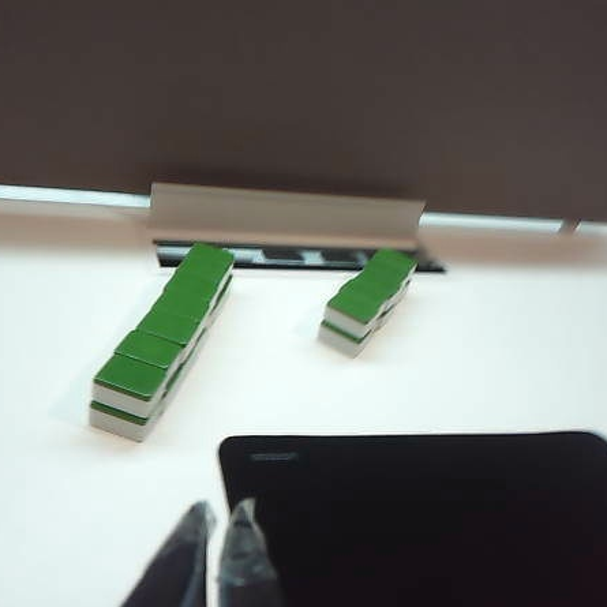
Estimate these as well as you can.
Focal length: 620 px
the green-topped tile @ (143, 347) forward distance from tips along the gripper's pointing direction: 32.6 centimeters
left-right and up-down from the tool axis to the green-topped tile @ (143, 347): left: 9.6 centimeters, down: 19.3 centimeters
